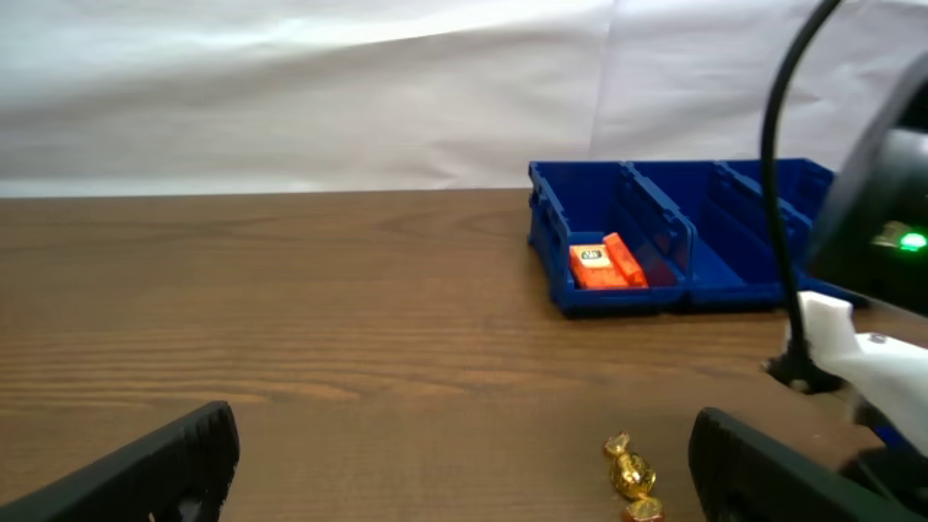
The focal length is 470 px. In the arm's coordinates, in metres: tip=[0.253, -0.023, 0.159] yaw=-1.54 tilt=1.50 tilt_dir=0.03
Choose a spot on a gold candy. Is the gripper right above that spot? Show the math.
Gold candy: at (631, 476)
Where the gripper would land: below the image
Error right in the image ≈ 0.094 m
Error up in the image ≈ 0.102 m
Image right, in the arm's axes = (cos(yaw), sin(yaw)) = (cos(-1.54), sin(-1.54)) = (0.031, -1.000)
Image up, in the arm's axes = (-sin(yaw), cos(yaw)) = (1.000, 0.031)
Move = error right × image right + error up × image up = 0.094 × (0.031, -1.000) + 0.102 × (1.000, 0.031) = (0.105, -0.091) m
Goal = tip + move = (0.253, -0.023) + (0.105, -0.091) = (0.358, -0.114) m
Distance to move = √(0.105² + (-0.091)²) = 0.139 m
Lined up (within 0.02 m)? 0.139 ≥ 0.02, so no
